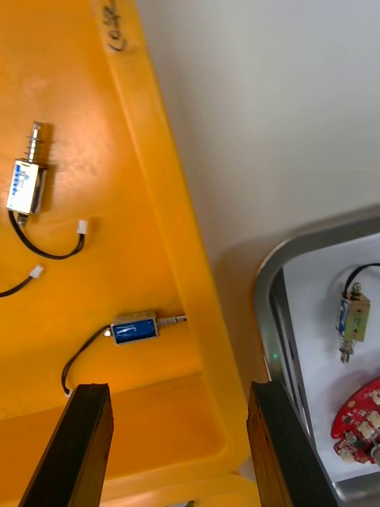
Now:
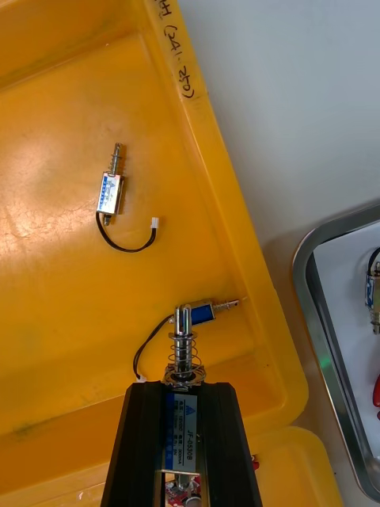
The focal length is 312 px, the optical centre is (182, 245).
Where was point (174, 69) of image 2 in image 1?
[97, 4]
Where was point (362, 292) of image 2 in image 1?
[335, 314]
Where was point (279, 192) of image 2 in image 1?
[248, 190]
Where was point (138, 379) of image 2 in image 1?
[67, 393]
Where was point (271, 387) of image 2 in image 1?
[214, 426]
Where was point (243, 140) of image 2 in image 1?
[208, 119]
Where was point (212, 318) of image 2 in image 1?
[155, 334]
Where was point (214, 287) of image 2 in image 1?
[161, 297]
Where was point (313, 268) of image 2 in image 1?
[281, 284]
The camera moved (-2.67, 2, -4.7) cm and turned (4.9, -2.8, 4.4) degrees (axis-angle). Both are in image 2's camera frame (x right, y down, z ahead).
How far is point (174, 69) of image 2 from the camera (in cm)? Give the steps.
In image 1: (97, 4)
Lens distortion: too large to triangulate
Estimated depth ~ 16.6 cm
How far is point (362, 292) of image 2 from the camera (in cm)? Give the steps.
In image 1: (335, 314)
Lens distortion: small
Without the rotation = (335, 314) rotated by (-4.9, 2.8, -4.4) degrees = (364, 332)
Parallax in y = 332 - 292 = 40 px
Pixels from centre = 332 - 245 = 87 px
Depth = (focal length * move down - pixels from centre * move ahead) / parallax = (312 * 2 - 87 * (-4.7)) / 40 = (624 - (-408.9)) / 40 = 1032.9 / 40 = 25.8 cm
